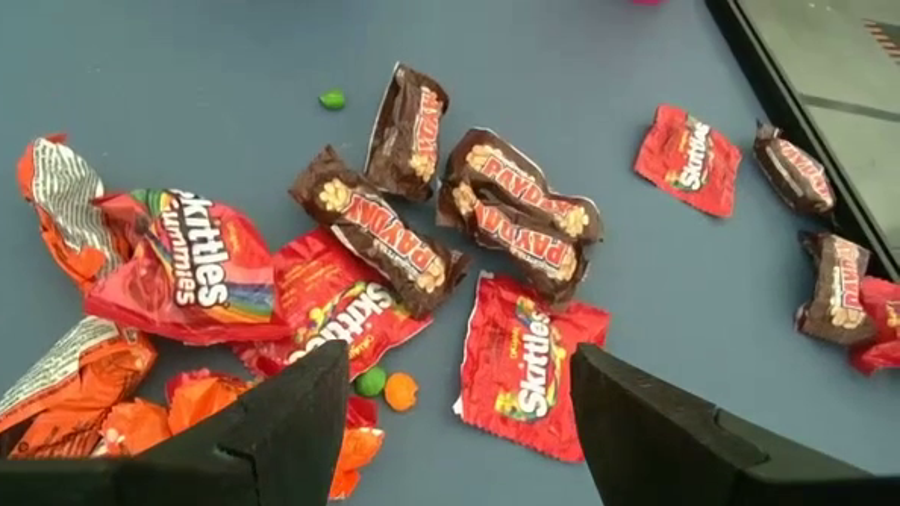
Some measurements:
Prompt: To reach the crinkled red wrapper located at (525, 335), which way would the orange wrapper located at (53, 408) need to slide across the image, right or left?
Response: right

Prompt: If the orange wrapper located at (53, 408) stays put, which way does the orange candy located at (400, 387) go to reach it, right or left?
Response: left

Prompt: To end up at the orange wrapper located at (53, 408), does the crinkled red wrapper located at (525, 335) have to move farther from the camera or closer to it?
Response: closer

Prompt: Which vertical direction, in this photo, should the gripper move to put distance between itself and the orange candy?
Response: up

